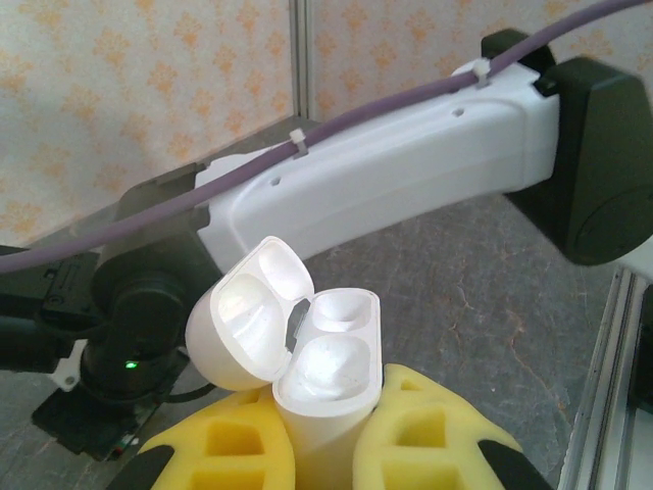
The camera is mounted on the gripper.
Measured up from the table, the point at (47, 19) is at 266 mm.
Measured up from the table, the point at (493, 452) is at 318 mm.
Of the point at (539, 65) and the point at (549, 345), the point at (549, 345) is lower.
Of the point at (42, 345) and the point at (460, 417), the point at (42, 345) is lower.
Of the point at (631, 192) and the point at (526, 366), the point at (631, 192) is higher.
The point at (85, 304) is 212 mm above the table.
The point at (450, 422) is 313 mm above the table.
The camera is 378 mm above the table.
